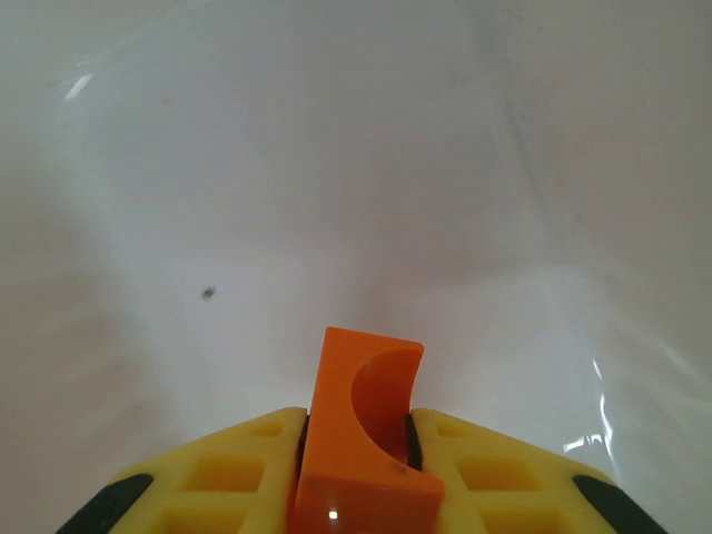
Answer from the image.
Tell me how far it is between pixel (223, 416) and pixel (599, 174). Give it in centimetres. Answer in JSON.
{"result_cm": 13.3}
Report the depth value at pixel (223, 416). Give it in centimetres. Answer in JSON.
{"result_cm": 14.2}
How much distance lies between pixel (488, 92) and pixel (19, 73), point to point? Give it in centimetres. Answer in JSON.
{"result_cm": 11.2}
Depth reading at pixel (474, 131)? Give it in centimetres. Answer in JSON.
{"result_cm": 10.8}
Estimate how far from the lens pixel (124, 56) is. Give it in centimetres. Answer in JSON.
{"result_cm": 11.3}
I want to know how far pixel (17, 59) is from pixel (124, 56). Give it in centimetres. Answer in JSON.
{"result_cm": 2.3}
I'm checking: pixel (488, 92) further than 23 cm from the camera? Answer in JSON.
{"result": false}
Tell me how far into the scene pixel (19, 73) sits, measured from the camera. Give it in centimetres. Answer in JSON.
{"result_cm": 10.3}
